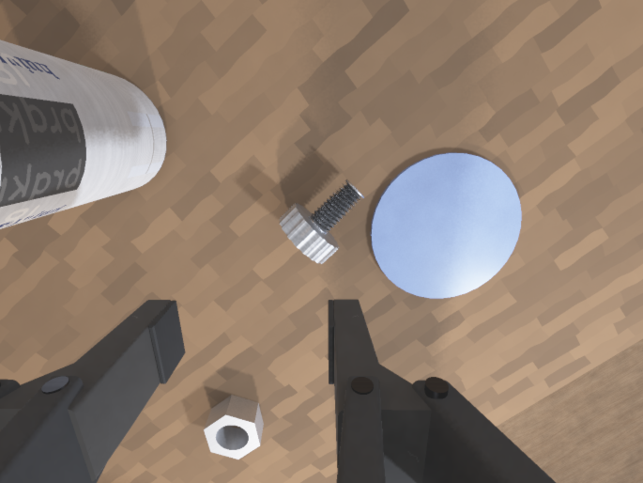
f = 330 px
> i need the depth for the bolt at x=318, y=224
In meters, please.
0.196 meters
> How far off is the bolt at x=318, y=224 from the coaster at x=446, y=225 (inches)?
3.5 inches
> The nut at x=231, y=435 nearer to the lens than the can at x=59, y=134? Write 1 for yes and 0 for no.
0
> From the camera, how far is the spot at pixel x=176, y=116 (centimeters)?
19.9 centimeters
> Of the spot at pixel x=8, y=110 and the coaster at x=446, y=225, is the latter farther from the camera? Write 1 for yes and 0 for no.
1
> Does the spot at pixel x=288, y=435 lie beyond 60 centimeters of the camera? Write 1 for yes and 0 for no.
0
